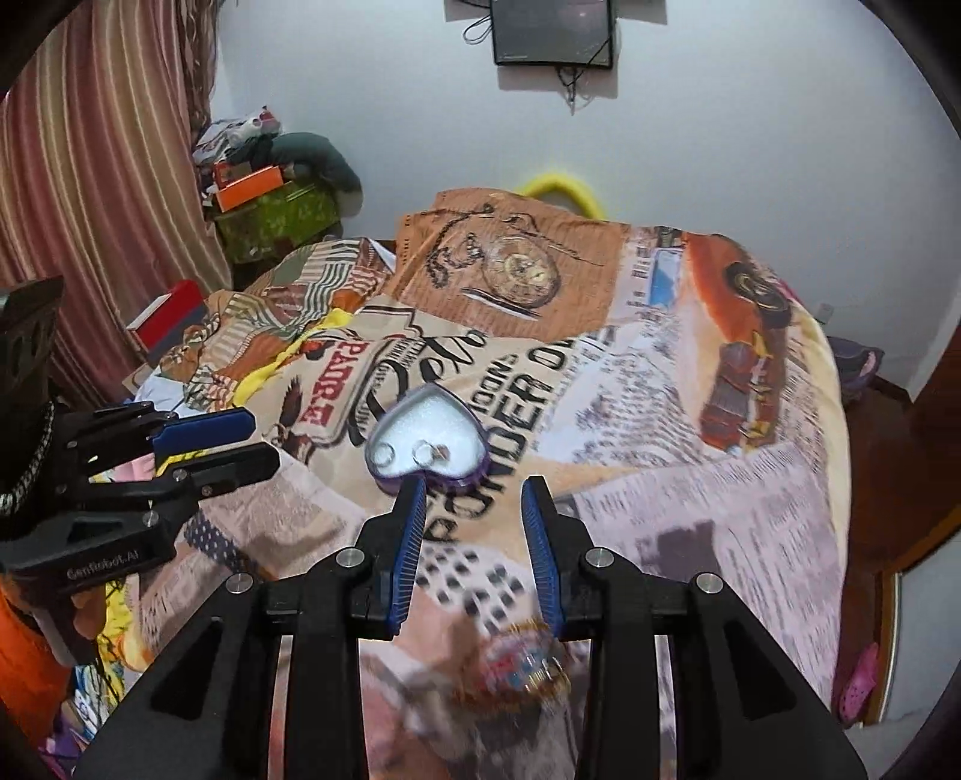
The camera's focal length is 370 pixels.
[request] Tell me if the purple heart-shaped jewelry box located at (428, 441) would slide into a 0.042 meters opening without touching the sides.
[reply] no
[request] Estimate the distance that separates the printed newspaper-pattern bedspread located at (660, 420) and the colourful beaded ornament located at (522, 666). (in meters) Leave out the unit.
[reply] 0.233
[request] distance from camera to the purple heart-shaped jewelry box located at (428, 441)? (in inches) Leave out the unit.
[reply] 12.1
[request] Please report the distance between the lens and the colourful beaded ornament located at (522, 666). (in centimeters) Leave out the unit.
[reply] 16.9
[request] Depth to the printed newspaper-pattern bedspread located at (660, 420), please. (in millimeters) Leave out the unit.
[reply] 298
